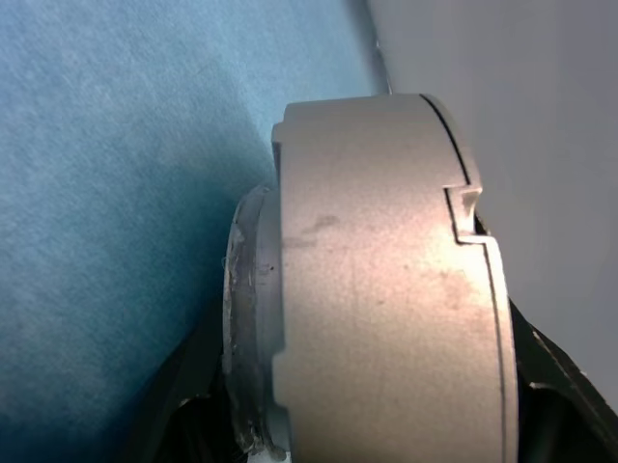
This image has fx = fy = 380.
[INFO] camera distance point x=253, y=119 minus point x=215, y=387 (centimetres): 7
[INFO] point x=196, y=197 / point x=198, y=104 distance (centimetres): 3
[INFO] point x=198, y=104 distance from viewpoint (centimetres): 11
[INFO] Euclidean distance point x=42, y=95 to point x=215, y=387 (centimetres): 6
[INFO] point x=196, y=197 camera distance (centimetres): 10
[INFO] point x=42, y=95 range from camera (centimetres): 7
